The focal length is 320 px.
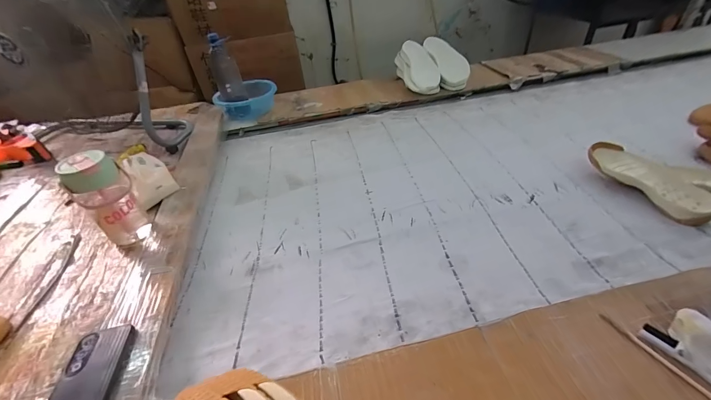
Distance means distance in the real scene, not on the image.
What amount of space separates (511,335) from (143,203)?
758 millimetres

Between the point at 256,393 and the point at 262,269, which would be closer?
the point at 256,393

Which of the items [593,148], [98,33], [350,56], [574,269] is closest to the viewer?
[574,269]

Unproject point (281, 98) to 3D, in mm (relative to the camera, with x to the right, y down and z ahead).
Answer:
(-284, -391, 1222)

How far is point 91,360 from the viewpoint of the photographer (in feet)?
1.464

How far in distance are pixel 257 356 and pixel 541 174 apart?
29.29 inches

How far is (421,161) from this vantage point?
873 millimetres

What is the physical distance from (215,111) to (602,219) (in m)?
1.234

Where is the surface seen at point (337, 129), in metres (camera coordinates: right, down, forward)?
(-0.061, -0.235, 1.057)

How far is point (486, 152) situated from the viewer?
87.5 cm

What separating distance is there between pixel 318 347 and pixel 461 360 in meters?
0.211

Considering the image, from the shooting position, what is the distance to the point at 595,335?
1.433 ft

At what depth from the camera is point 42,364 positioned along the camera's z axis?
470 mm

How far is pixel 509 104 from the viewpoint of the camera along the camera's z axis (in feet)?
3.686

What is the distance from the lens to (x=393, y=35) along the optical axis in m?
1.920

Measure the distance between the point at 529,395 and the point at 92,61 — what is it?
2.284 meters

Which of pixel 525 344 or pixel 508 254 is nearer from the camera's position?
pixel 525 344

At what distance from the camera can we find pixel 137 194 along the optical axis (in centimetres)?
69.6

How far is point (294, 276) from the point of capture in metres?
0.613

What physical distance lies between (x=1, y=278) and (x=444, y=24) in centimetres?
269.8

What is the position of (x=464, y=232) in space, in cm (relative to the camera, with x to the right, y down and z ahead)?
(22.2, 6.6, 64.9)

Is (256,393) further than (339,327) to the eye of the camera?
No

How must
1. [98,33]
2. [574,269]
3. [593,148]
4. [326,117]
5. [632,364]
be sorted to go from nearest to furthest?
[632,364]
[574,269]
[593,148]
[326,117]
[98,33]
